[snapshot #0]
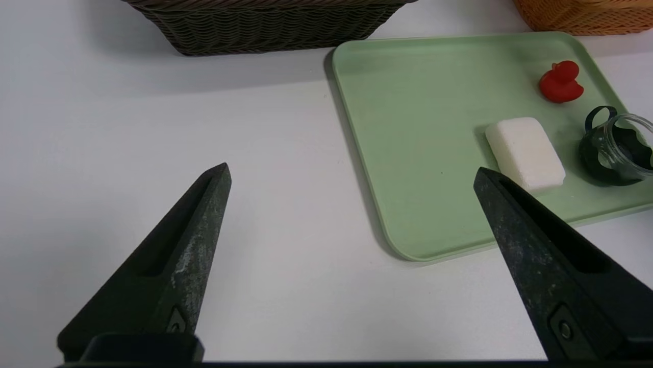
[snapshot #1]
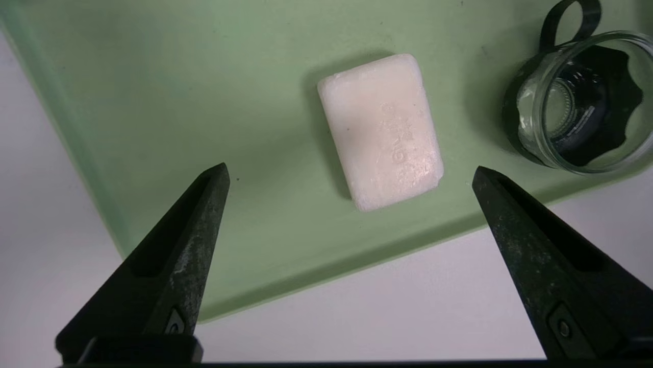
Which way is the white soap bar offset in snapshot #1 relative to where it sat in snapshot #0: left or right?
Left

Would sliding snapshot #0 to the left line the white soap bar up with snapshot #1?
Yes

